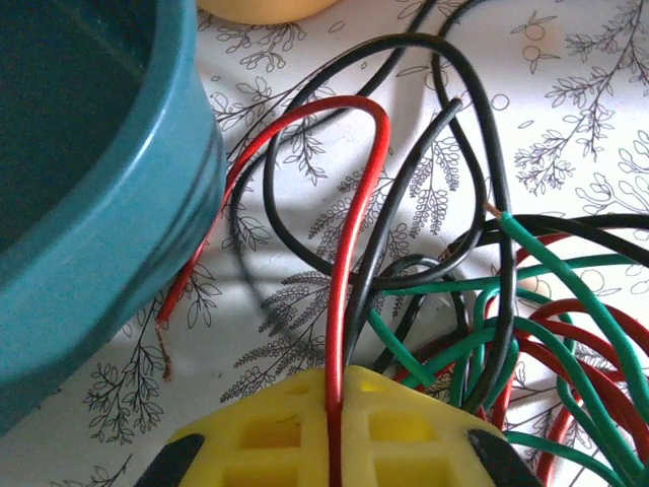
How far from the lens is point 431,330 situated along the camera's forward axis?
115mm

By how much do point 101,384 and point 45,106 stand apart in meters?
0.099

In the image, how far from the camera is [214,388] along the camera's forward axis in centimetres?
11.4

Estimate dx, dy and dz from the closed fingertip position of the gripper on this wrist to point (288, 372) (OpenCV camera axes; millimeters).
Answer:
(-13, 3, 20)

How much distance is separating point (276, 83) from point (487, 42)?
0.076 m

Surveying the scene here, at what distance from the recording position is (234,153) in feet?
0.435

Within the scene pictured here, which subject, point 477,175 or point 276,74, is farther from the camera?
point 276,74

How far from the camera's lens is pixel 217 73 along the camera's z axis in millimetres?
141

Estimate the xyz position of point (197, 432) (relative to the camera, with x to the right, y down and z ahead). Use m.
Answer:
(-0.022, 0.031, 0.065)

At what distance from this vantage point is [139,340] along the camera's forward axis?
11.8 centimetres

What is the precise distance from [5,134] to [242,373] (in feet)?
0.388

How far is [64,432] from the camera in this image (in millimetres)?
113

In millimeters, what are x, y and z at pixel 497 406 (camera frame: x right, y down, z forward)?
(46, 44, 106)

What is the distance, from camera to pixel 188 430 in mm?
66

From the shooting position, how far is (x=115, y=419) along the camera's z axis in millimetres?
113

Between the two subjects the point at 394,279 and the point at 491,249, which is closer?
the point at 394,279

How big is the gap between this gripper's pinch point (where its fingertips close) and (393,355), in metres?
0.025

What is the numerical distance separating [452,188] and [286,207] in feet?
0.175

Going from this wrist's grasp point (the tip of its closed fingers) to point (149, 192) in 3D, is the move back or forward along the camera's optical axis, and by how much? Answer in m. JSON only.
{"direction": "back", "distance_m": 0.021}

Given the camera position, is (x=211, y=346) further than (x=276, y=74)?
No

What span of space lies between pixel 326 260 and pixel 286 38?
0.276 feet

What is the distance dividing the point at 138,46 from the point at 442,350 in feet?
0.453

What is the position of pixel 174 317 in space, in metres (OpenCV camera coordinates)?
(-0.047, 0.022, 0.120)

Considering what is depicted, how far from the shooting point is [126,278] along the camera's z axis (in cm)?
8.6

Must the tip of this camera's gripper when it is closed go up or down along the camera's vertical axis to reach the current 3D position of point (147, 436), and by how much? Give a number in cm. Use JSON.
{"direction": "down", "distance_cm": 2.0}
